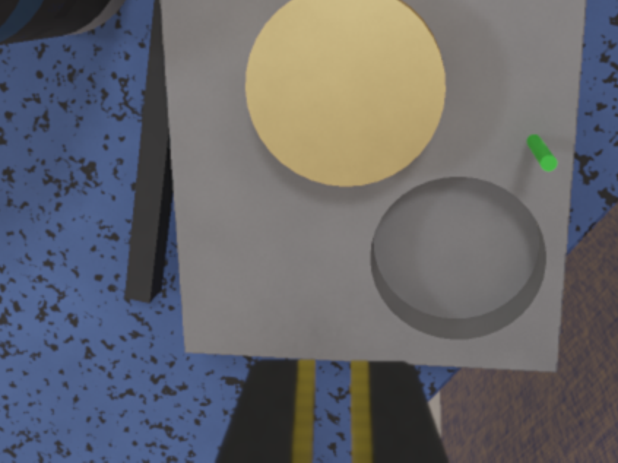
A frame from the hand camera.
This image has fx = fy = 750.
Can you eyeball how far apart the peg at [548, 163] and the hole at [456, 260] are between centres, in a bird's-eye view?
4.2 cm
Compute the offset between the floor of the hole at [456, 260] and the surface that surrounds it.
1.5 cm
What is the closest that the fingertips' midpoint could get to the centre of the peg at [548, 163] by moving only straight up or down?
4.3 cm
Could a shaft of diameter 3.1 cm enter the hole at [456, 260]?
yes
